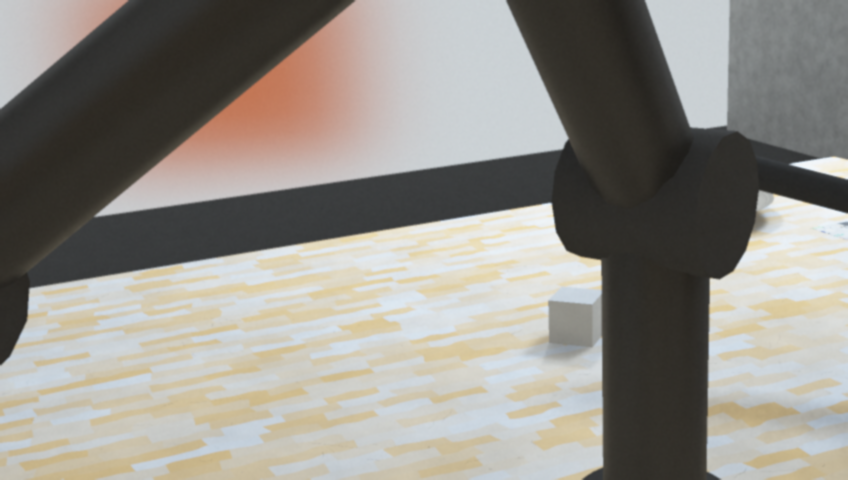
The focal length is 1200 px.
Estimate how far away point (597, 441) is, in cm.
70.7
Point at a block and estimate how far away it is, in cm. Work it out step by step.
Pixel: (575, 316)
Edge pixels: (575, 288), (575, 345)
Size in the image = 345 - 288 = 57 px
True size ≈ 4.2 cm
Distance from the camera = focal length · true size / size in the image = 1200 · 4.2 / 57 = 88.4 cm
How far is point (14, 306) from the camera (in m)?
0.424
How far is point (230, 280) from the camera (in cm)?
104.5
